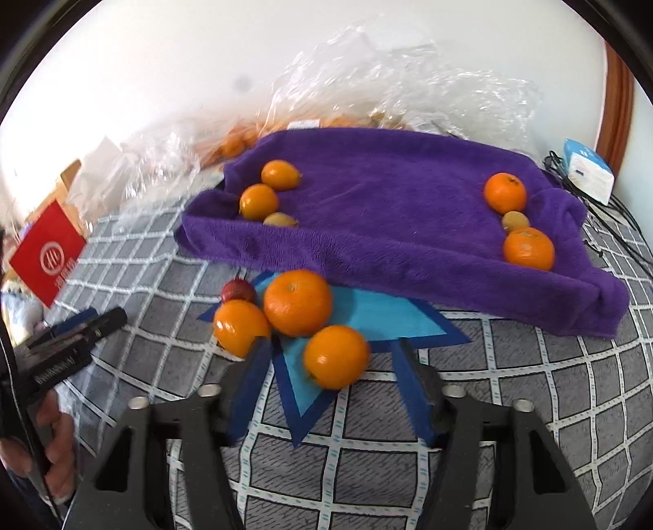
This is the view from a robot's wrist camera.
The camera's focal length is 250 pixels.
- Compared with the point at [172, 243], is the point at [497, 241] closer to the camera?
- yes
- Camera distance of the point at [117, 255]?
- ~22.6 cm
- In terms of distance to the camera, which is greater: the point at [423, 219] or the point at [213, 166]?
- the point at [213, 166]
